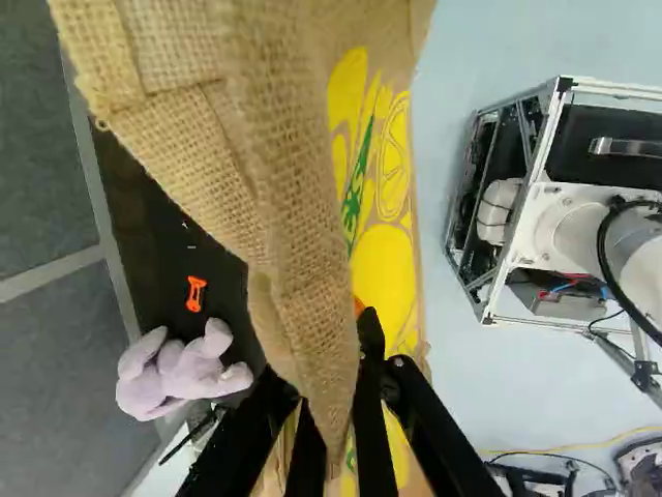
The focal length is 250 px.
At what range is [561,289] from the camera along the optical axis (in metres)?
0.654

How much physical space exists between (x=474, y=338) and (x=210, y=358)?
1.253m

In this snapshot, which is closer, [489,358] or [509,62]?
[509,62]

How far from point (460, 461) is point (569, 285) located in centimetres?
80.2

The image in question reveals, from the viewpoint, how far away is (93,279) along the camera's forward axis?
0.597 m

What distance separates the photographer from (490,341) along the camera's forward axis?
1.298 meters

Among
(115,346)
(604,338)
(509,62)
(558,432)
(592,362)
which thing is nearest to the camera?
(604,338)

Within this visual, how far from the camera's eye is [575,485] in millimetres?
1595

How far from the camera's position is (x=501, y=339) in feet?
4.208

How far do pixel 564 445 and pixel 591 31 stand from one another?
2.141 metres

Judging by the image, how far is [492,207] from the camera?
642 mm

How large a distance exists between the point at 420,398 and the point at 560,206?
589 mm

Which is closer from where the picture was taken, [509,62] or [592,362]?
[509,62]

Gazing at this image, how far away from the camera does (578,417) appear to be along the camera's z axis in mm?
1397

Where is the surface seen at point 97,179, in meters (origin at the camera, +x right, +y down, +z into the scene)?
(-0.559, -0.179, 0.554)

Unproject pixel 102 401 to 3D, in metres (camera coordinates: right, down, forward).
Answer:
(-0.672, 0.404, 0.675)

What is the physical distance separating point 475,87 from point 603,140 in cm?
57.9

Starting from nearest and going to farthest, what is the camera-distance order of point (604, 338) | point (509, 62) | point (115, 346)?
point (604, 338) → point (115, 346) → point (509, 62)

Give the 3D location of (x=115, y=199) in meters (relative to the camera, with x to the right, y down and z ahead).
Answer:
(-0.528, -0.136, 0.568)

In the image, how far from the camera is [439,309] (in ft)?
4.183

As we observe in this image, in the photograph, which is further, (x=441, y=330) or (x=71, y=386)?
(x=441, y=330)

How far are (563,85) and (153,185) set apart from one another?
828 millimetres

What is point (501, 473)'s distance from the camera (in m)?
1.633
